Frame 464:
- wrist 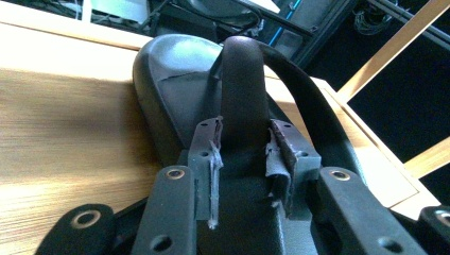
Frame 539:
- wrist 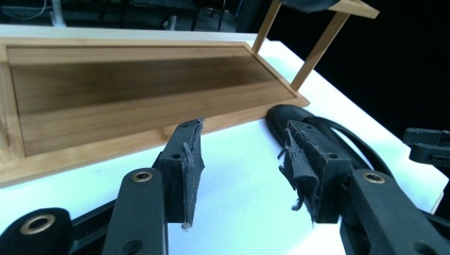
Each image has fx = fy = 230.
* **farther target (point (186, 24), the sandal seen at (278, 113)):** Point (186, 24).
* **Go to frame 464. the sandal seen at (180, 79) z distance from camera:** 0.19 m.
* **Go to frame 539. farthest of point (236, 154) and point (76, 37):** Point (76, 37).
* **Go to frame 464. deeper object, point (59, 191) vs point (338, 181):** Point (59, 191).
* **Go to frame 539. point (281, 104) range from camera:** 0.40 m.
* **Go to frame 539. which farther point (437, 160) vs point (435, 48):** Point (435, 48).
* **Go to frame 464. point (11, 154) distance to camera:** 0.10 m.
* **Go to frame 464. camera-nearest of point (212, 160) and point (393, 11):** Point (212, 160).
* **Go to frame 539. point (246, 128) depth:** 0.36 m.
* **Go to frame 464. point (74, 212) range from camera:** 0.06 m.
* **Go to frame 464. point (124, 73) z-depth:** 0.17 m.
